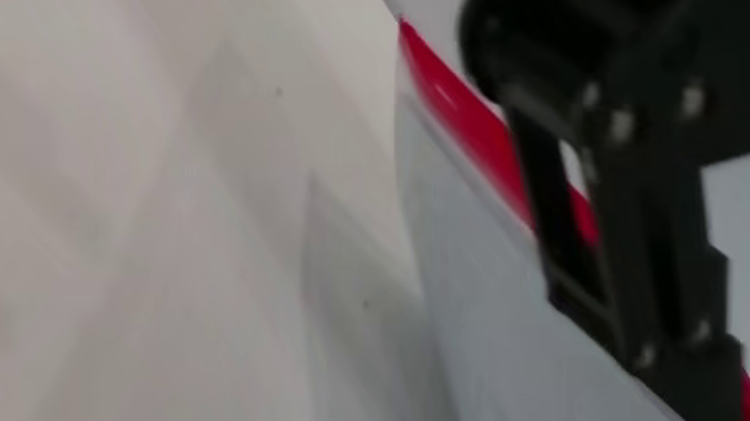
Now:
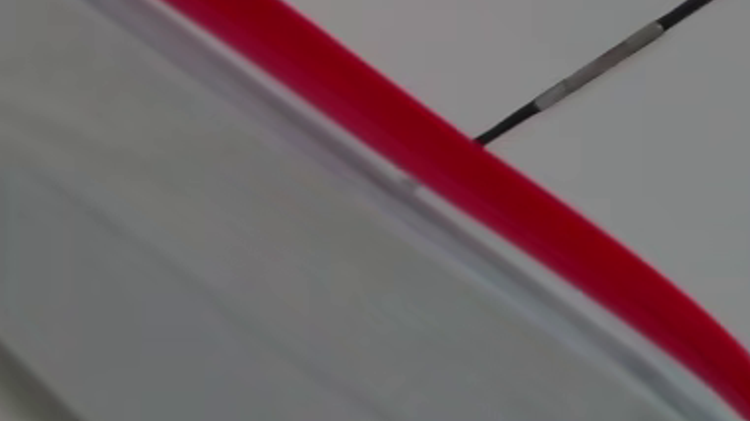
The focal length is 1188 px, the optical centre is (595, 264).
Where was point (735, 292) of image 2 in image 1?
out of view
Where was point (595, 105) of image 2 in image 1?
out of view
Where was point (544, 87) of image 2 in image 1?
out of view
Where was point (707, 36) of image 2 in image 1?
out of view
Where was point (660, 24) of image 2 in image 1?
out of view
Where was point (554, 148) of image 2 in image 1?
out of view
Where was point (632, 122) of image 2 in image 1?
out of view
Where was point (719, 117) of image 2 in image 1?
out of view
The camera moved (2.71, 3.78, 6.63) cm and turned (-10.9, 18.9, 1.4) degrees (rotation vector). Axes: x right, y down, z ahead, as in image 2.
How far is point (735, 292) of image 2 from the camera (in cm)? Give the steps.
Match in image 1: out of view, so can't triangulate
Depth ≈ 37.8 cm
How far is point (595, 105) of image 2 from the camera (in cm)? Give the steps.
Match in image 1: out of view, so can't triangulate
Depth ≈ 36.5 cm
